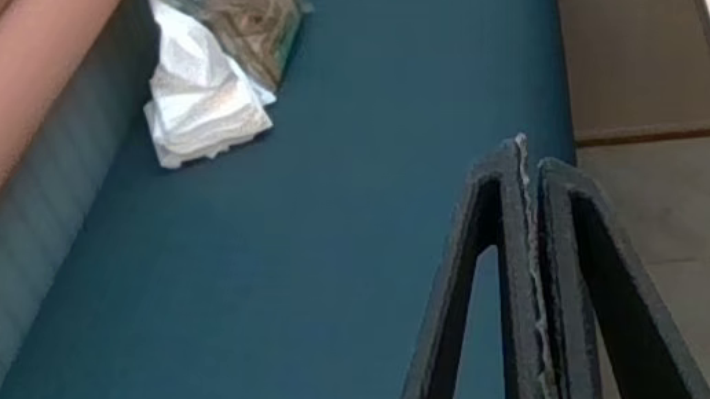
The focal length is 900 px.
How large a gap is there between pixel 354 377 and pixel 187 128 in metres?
0.421

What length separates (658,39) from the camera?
5.081ft

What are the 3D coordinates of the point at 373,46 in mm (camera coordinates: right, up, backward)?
(32, 203, -1176)

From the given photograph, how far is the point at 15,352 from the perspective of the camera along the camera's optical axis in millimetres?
888

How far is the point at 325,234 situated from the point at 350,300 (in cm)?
10.2

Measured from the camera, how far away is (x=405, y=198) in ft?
3.008

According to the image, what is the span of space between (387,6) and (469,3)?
121 mm

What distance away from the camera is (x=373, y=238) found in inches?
34.73

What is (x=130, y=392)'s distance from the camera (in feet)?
2.603

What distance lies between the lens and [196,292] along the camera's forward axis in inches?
34.45

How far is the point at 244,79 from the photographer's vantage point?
107.6 cm

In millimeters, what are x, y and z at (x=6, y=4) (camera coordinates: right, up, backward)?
(-319, 181, -860)

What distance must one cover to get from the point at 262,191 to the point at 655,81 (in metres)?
0.940

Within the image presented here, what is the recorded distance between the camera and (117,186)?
3.434 ft

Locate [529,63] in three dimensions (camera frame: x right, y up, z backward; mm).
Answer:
(219, 167, -1073)

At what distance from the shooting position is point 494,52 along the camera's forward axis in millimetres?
1102

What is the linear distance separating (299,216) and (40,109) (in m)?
0.271

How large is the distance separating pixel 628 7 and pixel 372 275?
0.920m
